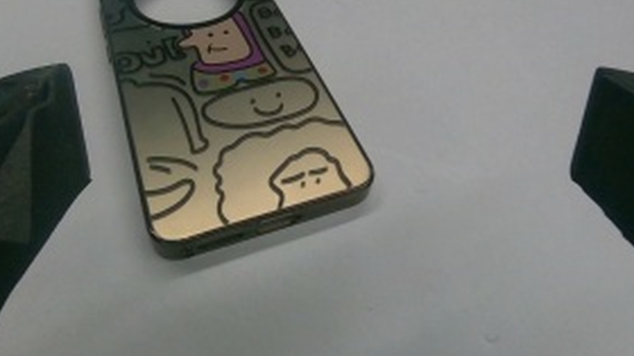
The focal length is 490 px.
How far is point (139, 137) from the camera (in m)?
0.178
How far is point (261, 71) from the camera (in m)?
0.206
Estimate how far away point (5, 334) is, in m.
0.139
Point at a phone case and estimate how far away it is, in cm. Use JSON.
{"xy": [229, 100], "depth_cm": 19.3}
